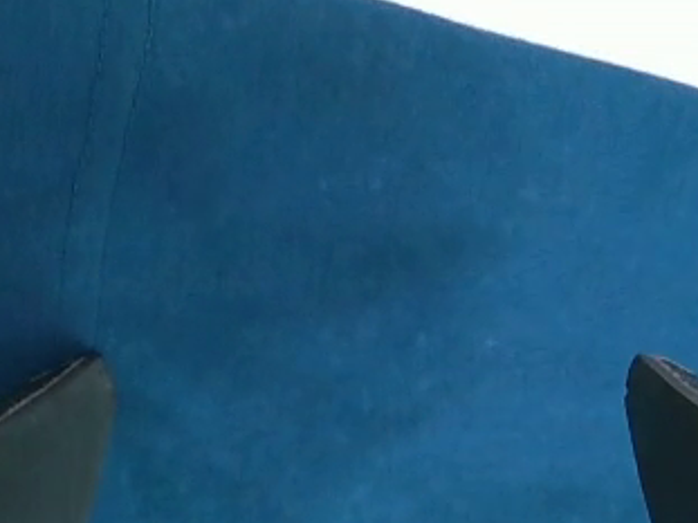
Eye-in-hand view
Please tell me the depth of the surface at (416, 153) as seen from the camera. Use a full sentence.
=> The camera sees the surface at (416, 153) at a depth of 167 mm.
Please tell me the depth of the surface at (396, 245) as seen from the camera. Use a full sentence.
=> The camera sees the surface at (396, 245) at a depth of 172 mm.
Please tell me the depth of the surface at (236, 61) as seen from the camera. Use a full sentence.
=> The camera sees the surface at (236, 61) at a depth of 147 mm.
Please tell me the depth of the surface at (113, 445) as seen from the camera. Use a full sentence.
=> The camera sees the surface at (113, 445) at a depth of 159 mm.
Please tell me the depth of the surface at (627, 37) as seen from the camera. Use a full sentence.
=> The camera sees the surface at (627, 37) at a depth of 188 mm.
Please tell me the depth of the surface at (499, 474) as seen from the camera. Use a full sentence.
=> The camera sees the surface at (499, 474) at a depth of 198 mm.
